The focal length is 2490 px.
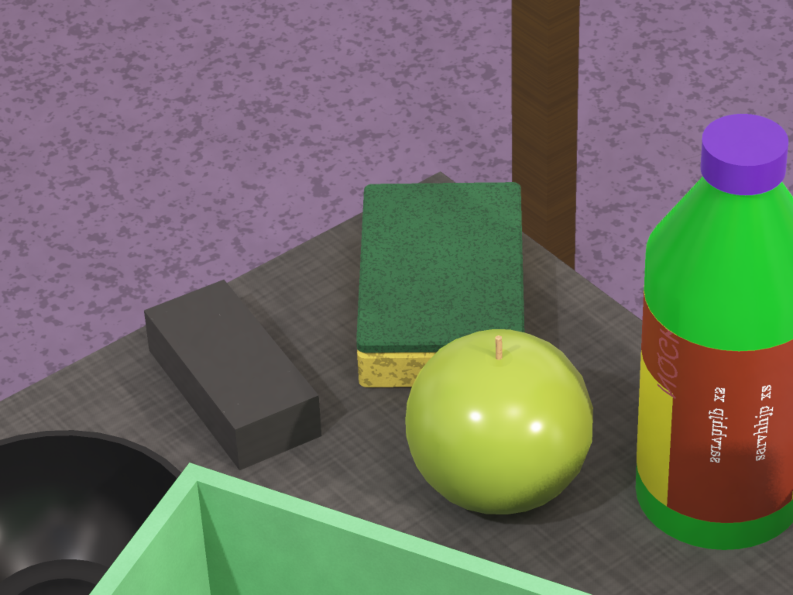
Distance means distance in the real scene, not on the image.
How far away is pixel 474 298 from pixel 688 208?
167 mm

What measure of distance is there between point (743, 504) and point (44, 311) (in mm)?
1417

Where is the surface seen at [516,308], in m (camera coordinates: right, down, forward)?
(0.049, 0.005, 1.031)

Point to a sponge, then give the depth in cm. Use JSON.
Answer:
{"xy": [434, 272], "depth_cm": 105.1}

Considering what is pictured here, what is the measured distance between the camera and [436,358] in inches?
37.88

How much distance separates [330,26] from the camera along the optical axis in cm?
261.5

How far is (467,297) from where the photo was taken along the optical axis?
1038 mm

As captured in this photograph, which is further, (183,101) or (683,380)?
(183,101)

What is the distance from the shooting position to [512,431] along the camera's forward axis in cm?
93.4

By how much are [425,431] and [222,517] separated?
0.440 ft

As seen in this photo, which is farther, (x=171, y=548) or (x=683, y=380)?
(x=683, y=380)

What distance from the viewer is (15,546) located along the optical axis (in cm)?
95.9

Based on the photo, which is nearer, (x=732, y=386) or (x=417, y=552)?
(x=417, y=552)

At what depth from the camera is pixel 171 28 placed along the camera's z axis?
2.622m

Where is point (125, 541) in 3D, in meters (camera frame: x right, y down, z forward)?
(-0.104, 0.093, 0.957)

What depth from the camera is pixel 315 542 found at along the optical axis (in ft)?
2.695

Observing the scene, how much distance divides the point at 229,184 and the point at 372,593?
1.615 m

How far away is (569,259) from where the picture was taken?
221.1 cm
